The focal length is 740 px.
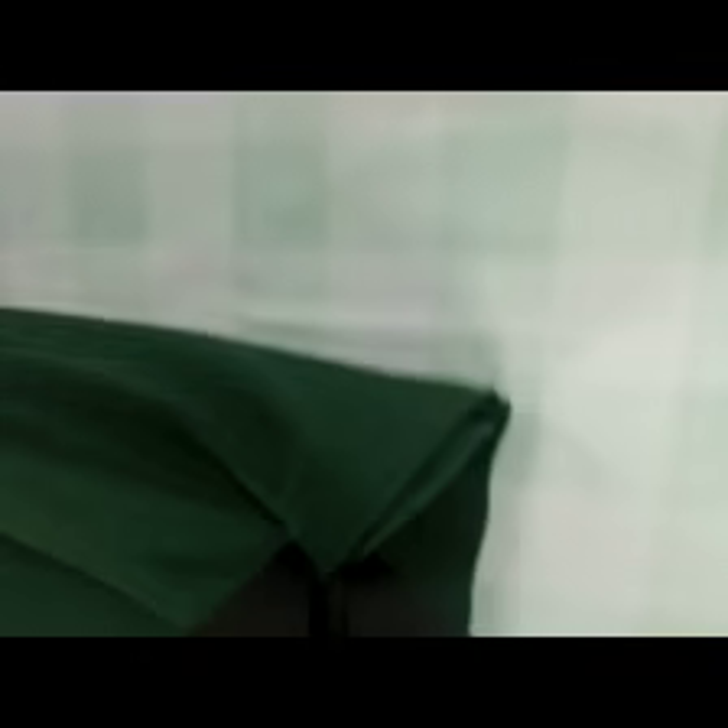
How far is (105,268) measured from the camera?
318 millimetres

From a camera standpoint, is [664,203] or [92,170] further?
[92,170]

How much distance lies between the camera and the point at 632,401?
0.774 feet

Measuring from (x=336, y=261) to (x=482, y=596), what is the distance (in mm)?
135

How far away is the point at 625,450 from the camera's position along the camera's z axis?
0.240m

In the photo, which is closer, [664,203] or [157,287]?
[664,203]

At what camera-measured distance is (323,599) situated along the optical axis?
187 millimetres

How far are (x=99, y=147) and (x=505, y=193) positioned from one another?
16.3cm

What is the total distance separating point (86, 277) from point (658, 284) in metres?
0.226

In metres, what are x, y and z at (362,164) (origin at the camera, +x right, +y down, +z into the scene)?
(0.016, -0.083, 0.257)

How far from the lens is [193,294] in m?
0.301

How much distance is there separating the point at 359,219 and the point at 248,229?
47 mm

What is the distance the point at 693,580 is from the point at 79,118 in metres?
0.281

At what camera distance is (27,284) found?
0.333 meters

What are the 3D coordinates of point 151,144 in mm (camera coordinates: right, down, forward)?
(-63, -99, 284)

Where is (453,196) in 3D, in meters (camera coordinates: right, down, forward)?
(0.045, -0.069, 0.245)

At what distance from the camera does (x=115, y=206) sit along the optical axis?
30.4 cm

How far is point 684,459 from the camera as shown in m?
0.232

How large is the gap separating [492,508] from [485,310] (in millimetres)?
70

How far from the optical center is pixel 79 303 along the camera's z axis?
325mm
